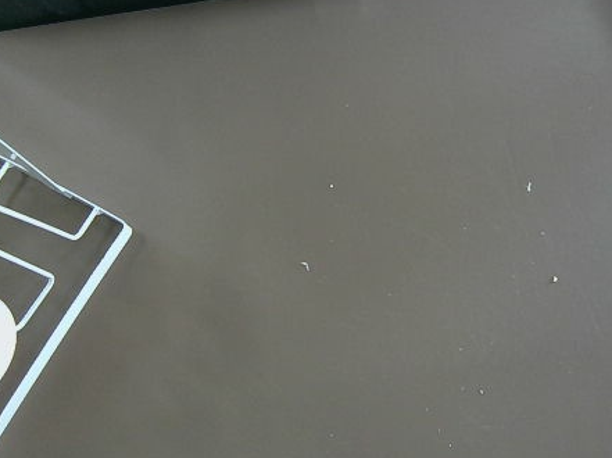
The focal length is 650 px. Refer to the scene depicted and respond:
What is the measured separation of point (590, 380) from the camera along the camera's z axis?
1.408 feet

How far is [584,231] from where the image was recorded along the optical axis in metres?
0.460

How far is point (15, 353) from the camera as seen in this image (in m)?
0.458

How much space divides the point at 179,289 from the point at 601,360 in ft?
0.979

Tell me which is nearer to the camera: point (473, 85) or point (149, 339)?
point (149, 339)

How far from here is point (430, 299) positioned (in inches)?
17.79

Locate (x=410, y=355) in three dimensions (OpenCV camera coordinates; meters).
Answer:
(0.072, 0.088, 0.441)

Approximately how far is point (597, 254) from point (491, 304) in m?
0.087

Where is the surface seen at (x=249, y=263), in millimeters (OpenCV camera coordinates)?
(-41, 24, 467)

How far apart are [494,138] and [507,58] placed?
0.070 meters

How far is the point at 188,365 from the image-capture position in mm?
448

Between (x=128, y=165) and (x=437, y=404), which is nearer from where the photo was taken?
(x=437, y=404)

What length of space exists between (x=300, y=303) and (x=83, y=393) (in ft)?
0.517

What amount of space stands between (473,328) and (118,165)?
0.287m

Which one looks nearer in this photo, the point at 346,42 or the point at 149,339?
the point at 149,339

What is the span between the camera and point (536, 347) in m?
0.438

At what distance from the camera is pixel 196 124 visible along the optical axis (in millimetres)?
502

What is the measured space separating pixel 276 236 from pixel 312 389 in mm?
112

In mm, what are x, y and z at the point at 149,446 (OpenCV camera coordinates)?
(-103, 144, 434)

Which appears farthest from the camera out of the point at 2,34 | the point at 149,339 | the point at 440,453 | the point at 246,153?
the point at 2,34

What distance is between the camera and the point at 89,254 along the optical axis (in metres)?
0.475

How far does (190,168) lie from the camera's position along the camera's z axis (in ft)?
1.611

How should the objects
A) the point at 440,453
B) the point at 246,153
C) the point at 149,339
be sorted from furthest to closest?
the point at 246,153, the point at 149,339, the point at 440,453
